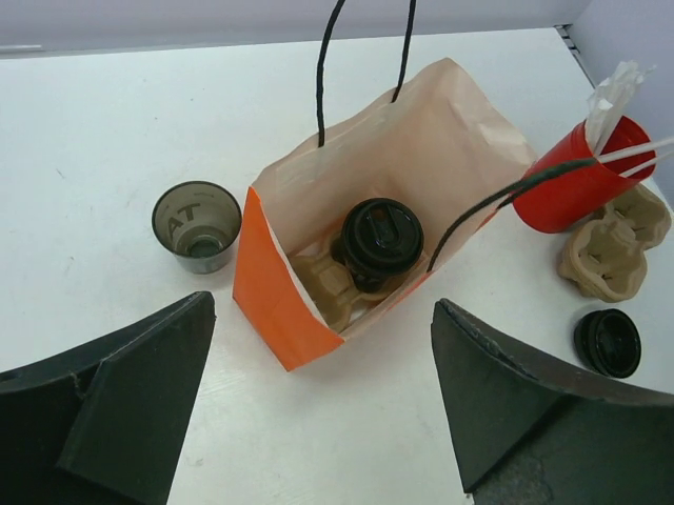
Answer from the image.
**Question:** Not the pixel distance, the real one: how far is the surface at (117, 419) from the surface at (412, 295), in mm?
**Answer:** 480

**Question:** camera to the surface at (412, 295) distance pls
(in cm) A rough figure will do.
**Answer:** 54

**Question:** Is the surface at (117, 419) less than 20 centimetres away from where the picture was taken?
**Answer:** yep

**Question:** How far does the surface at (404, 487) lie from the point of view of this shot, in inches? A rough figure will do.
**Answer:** 18

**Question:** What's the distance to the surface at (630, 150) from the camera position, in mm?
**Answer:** 525

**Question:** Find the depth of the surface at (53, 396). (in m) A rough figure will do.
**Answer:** 0.07

